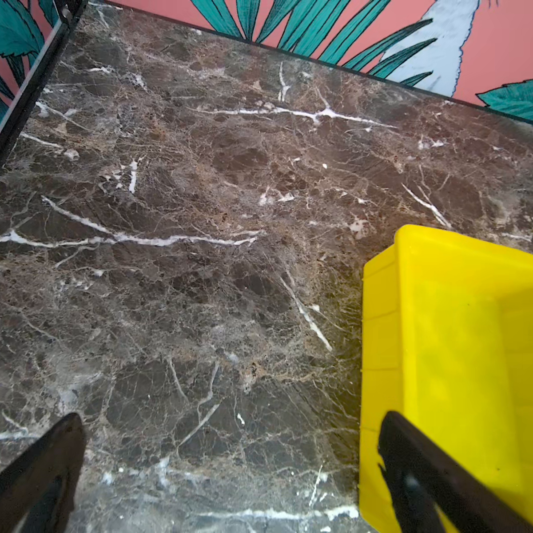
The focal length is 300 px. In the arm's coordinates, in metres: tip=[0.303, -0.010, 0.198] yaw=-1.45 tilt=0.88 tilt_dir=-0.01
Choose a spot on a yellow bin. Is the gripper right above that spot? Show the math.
Yellow bin: at (382, 323)
Going straight down, the gripper lands at: (195, 408)
Offset right in the picture: about 0.163 m
Offset up in the picture: about 0.065 m
Picture right, in the arm's axes = (cos(yaw), sin(yaw)) = (cos(-1.45), sin(-1.45)) = (0.121, -0.993)
Picture up, in the arm's axes = (-sin(yaw), cos(yaw)) = (0.993, 0.121)
Move = offset right * picture right + offset up * picture up = 0.163 * (0.121, -0.993) + 0.065 * (0.993, 0.121) = (0.084, -0.154) m
Goal = tip + move = (0.303, -0.010) + (0.084, -0.154) = (0.387, -0.164) m
Distance to move = sqrt(0.084^2 + (-0.154)^2) = 0.175 m
Lined up (within 0.02 m)? 0.175 >= 0.02, so no
